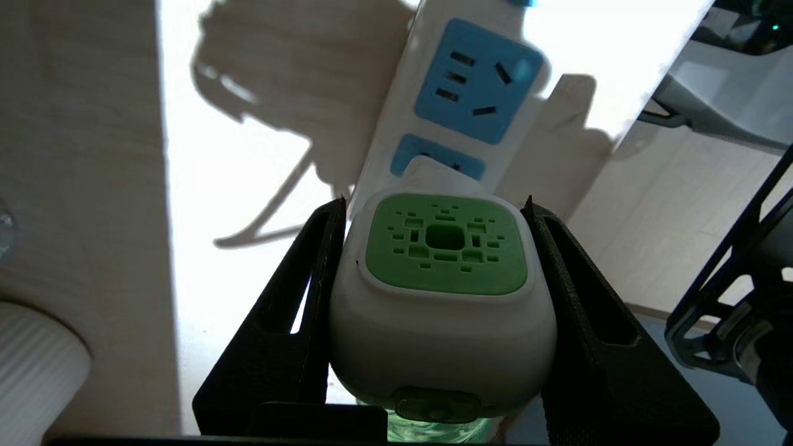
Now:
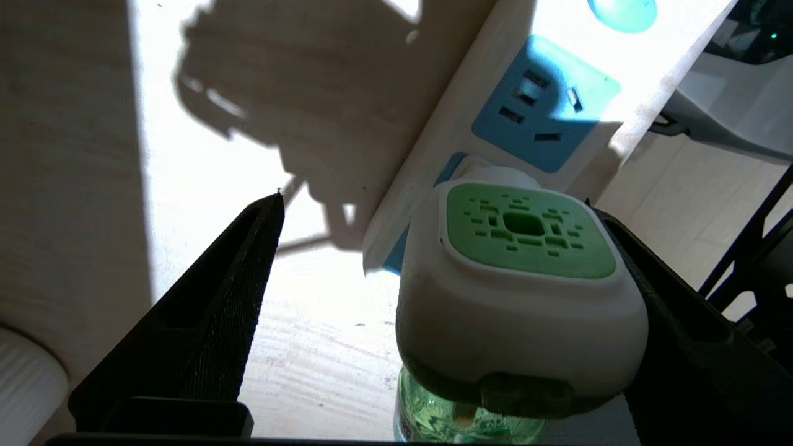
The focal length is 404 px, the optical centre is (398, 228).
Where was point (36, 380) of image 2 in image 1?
[62, 358]
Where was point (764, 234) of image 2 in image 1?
[761, 218]
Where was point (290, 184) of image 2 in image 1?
[298, 165]
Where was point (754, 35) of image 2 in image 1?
[755, 26]
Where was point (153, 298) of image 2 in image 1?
[172, 279]
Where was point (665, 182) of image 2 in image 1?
[668, 175]
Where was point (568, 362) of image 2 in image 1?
moved
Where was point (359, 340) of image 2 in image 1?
hidden
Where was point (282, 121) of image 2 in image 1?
[294, 106]
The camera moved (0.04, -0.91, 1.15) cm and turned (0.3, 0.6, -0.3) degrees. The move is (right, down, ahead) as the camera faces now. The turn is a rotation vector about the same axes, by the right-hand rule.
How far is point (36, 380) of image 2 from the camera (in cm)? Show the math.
In image 1: (62, 358)
Lens distortion: small
Without the rotation = (62, 358) rotated by (-0.3, -0.6, 0.3) degrees = (54, 360)
Disparity in y = 360 - 380 = -20 px
Pixels from centre = 360 - 228 = 132 px
Depth = (focal length × move down - pixels from centre × move ahead) / disparity = (404 × (-0.91) - 132 × 1.15) / (-20) = (-367.64 - 151.8) / (-20) = -519.44 / (-20) = 26.0 cm
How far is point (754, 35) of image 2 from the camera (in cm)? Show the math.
In image 1: (755, 26)
Lens distortion: small
Without the rotation = (755, 26) rotated by (-0.3, -0.6, 0.3) degrees = (748, 32)
Disparity in x = 748 - 754 = -6 px, too small to triangulate
Depth by eye ≈ 61.1 cm
